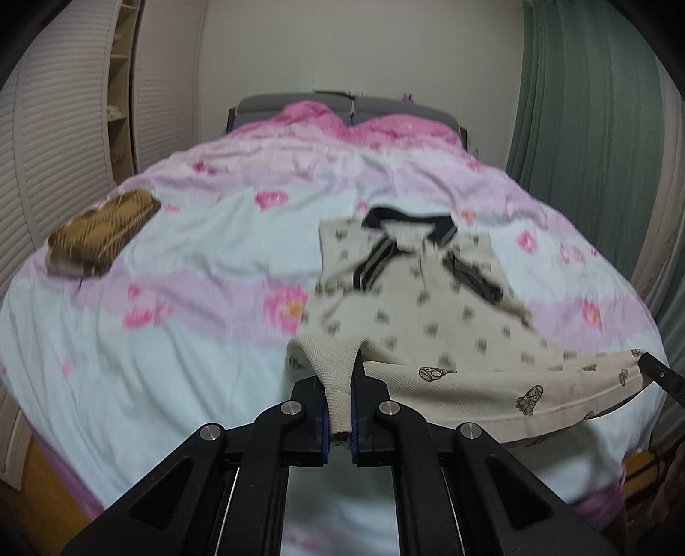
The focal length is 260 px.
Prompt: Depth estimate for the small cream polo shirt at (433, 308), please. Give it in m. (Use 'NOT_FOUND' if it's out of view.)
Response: 0.329 m

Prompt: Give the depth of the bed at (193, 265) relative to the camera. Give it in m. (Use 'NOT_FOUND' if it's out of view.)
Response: 0.342 m

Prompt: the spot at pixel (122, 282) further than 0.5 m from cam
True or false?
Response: false

